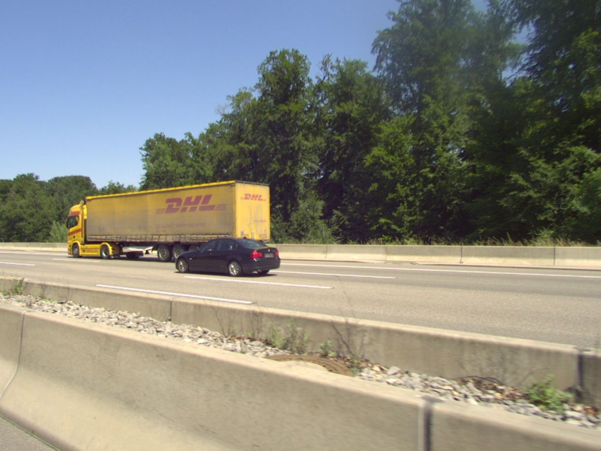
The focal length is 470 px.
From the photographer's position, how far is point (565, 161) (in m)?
36.0

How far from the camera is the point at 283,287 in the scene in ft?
43.9

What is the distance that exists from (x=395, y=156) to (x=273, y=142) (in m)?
15.6

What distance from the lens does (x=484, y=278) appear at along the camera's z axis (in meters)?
16.4

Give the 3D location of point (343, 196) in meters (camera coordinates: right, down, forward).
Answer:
(5.33, -3.58, 61.01)

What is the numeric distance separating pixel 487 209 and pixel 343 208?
2692 cm

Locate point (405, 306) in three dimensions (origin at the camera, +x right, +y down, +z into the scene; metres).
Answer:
(2.10, 1.61, 9.97)

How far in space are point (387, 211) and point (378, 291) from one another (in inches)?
1615

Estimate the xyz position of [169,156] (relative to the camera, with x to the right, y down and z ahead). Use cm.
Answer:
(-2153, -1099, 7459)

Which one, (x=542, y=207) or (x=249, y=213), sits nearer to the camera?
(x=249, y=213)

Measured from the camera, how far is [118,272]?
1946cm

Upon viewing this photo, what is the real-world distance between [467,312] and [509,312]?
30.8 inches

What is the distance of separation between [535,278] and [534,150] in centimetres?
2566

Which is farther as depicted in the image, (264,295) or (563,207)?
(563,207)

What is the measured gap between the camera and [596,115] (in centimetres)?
3810

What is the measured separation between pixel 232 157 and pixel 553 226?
45.3 m

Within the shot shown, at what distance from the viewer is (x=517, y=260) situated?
69.3 feet

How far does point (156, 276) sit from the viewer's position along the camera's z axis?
1751cm

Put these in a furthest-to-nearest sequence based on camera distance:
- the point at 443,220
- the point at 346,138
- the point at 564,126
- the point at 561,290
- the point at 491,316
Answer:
the point at 346,138 > the point at 443,220 > the point at 564,126 > the point at 561,290 > the point at 491,316

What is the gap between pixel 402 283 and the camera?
48.3 feet

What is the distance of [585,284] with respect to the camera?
14.7m

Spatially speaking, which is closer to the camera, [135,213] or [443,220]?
[135,213]

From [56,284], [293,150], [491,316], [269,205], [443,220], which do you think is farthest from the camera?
[293,150]
